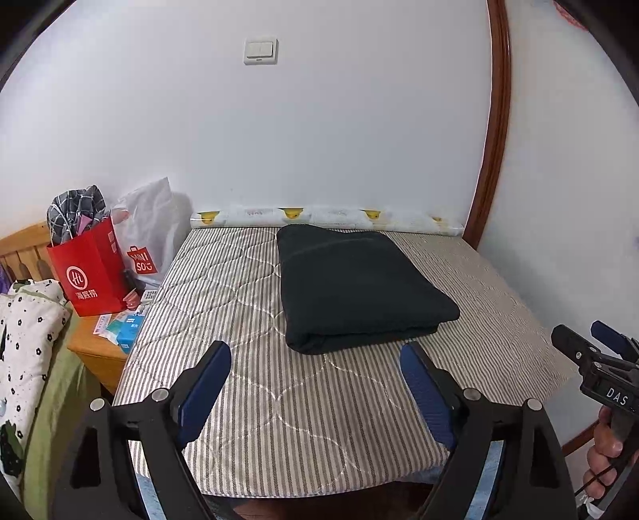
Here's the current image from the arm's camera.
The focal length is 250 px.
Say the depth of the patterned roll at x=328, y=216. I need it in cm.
67.1 cm
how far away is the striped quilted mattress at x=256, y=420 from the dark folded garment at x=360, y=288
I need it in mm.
243 mm
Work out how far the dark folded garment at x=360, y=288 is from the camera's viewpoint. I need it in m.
0.381 m
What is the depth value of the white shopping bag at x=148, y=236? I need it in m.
0.542 m
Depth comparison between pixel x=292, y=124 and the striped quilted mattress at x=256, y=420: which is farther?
Pixel x=292, y=124
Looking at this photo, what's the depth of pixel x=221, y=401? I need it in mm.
263 mm
